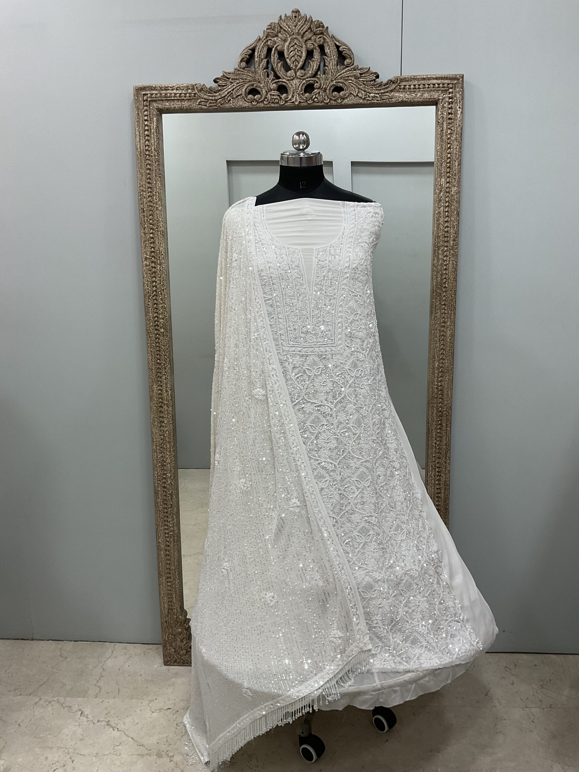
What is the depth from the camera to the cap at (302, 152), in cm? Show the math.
Edges: (280, 155), (322, 155)
True size across the line of sight ~ 10.4 cm
Size in the image = 322 - 280 = 42 px
Focal length ~ 650 px
Distance from the camera = focal length * true size / size in the image = 650 * 10.4 / 42 = 161.0 cm
